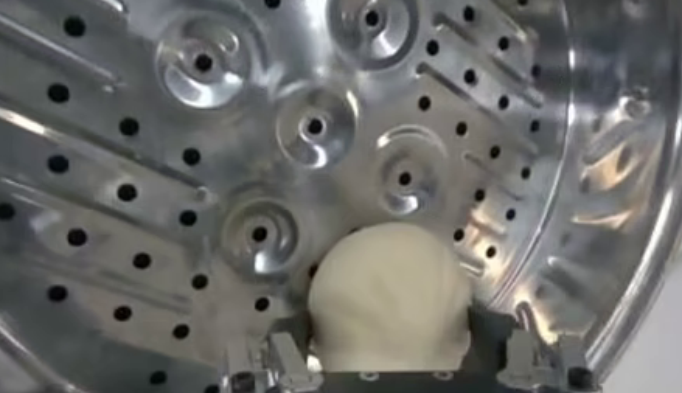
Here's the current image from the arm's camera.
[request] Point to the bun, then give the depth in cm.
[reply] 387,300, 23.4 cm
